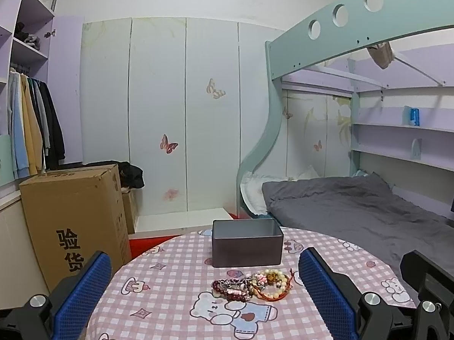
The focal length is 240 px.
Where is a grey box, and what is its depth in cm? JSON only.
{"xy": [240, 242], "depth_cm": 44.0}
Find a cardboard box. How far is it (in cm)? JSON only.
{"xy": [128, 195], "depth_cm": 131.2}
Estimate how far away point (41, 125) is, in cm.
109.9
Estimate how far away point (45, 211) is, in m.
0.85
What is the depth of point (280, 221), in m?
1.28
